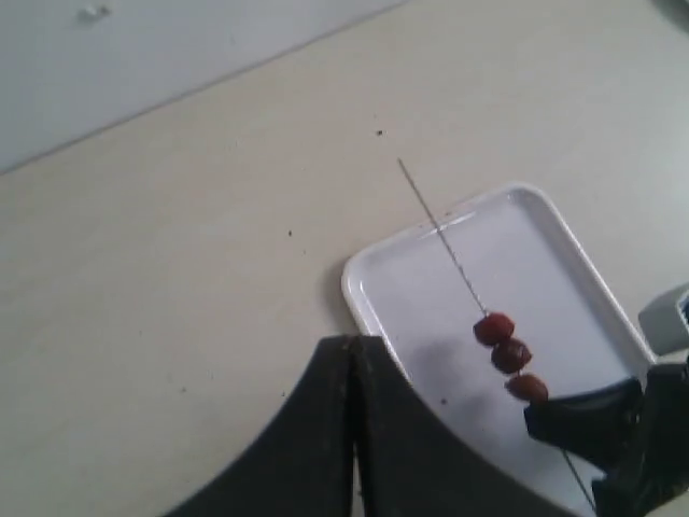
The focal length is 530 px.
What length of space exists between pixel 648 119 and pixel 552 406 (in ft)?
1.00

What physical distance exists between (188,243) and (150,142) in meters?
0.10

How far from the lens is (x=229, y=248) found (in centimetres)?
42.8

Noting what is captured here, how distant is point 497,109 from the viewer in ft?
1.59

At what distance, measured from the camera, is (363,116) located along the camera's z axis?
1.551 ft

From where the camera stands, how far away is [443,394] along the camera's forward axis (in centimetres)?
40.6

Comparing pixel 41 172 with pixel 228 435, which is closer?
pixel 228 435

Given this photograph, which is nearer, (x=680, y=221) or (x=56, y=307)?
(x=56, y=307)

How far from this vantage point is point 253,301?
1.369 feet

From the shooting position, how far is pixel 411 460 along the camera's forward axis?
0.230ft

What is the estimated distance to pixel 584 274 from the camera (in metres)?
0.44

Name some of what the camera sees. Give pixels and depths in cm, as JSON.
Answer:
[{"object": "skewer", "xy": [435, 222], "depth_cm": 44.1}, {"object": "dates", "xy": [511, 353], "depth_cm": 38.1}, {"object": "tray", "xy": [415, 292], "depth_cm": 42.7}]

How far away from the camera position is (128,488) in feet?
1.22

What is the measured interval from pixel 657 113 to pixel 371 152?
0.889 feet

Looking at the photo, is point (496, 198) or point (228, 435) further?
point (496, 198)

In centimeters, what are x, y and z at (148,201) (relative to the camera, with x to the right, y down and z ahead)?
(-15.9, -2.7, 43.5)

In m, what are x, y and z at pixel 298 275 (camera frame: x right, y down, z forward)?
(-0.035, 0.033, 0.426)

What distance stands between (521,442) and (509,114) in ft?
0.91
